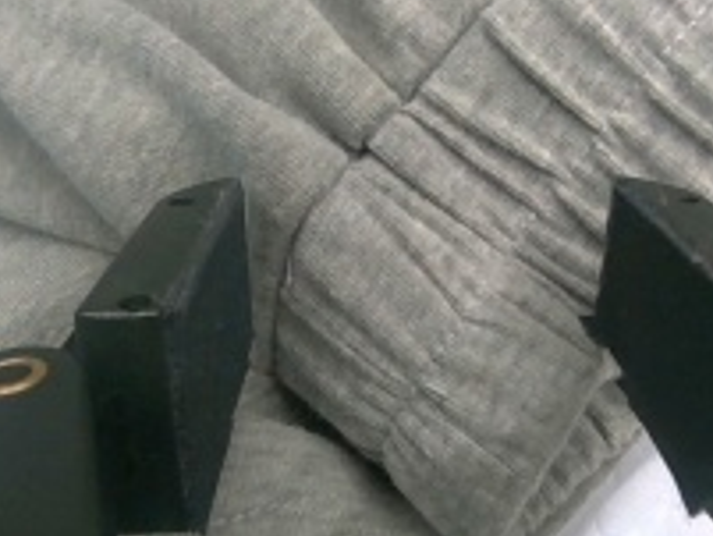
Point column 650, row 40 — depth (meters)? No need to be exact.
0.11m
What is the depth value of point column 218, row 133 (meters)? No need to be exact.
0.11m
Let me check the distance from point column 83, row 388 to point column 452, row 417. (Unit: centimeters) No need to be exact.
5cm
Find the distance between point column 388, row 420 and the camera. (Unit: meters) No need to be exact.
0.10m
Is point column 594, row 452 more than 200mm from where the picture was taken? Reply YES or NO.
NO
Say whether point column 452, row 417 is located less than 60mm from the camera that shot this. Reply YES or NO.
NO
